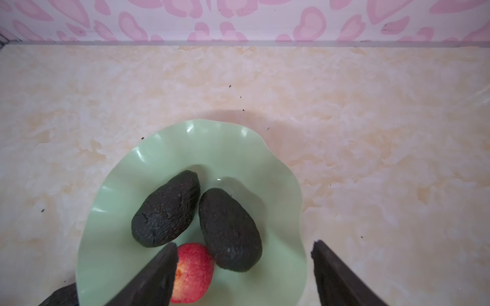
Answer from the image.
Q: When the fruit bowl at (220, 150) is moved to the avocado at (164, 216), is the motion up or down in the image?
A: down
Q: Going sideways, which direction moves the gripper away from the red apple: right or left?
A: right
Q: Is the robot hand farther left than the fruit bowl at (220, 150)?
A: No.
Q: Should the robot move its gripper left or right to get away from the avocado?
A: right
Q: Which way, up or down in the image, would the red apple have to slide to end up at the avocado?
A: up
